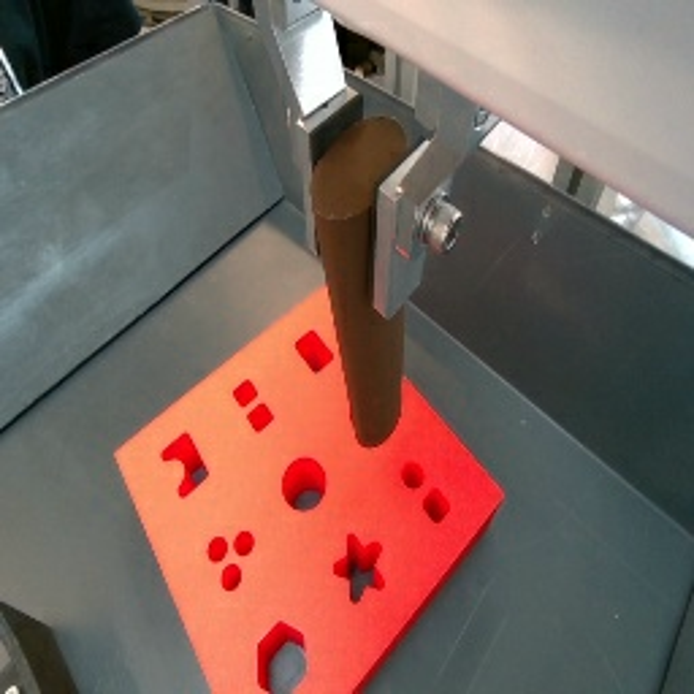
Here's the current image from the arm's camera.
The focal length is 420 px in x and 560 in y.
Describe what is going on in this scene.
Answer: A metal gripper is holding a brown cylindrical peg upright above a red board with holes of various shapes. The board lies on a grey surface with raised grey walls around it.
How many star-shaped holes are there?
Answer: One.
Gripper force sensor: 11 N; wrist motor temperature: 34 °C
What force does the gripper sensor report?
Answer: 11 N.
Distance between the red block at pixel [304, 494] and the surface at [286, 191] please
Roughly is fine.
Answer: 13 inches
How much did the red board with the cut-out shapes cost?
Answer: The photo doesn't show what the red board cost, so I can't tell.
